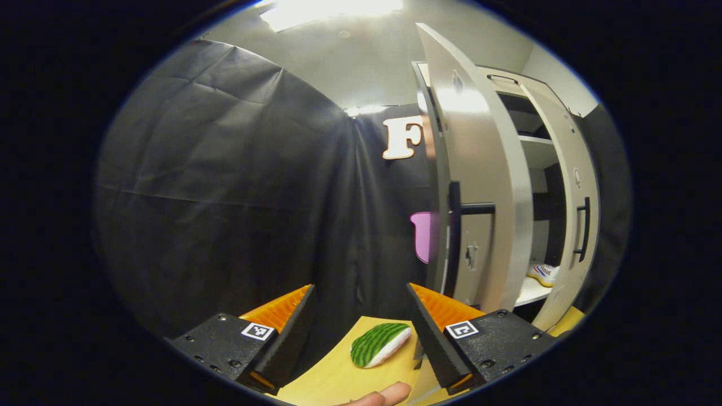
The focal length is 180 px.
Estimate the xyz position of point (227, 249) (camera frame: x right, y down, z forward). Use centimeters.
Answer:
(-36.1, 13.5, 38.2)

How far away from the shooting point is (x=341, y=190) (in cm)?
97.7

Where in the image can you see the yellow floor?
(333, 378)

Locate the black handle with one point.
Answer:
(454, 236)

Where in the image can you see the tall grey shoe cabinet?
[536,158]

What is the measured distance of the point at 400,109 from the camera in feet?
3.18

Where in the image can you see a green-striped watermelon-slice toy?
(379, 344)

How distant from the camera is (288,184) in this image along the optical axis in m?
0.62

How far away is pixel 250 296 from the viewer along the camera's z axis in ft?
1.39

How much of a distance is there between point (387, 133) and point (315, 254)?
86.7 cm

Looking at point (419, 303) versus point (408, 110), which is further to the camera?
point (408, 110)

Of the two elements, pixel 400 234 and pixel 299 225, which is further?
pixel 400 234

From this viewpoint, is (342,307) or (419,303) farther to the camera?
(342,307)

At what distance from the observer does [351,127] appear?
1.09 meters

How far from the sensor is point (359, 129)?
1.08m

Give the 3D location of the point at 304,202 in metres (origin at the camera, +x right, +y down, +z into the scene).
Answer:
(-0.222, -0.018, 0.706)

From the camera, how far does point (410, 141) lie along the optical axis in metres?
0.94

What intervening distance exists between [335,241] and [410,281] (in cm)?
50.9

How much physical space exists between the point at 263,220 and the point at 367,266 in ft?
2.34

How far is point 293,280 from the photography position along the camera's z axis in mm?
615

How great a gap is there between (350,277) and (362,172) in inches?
28.24
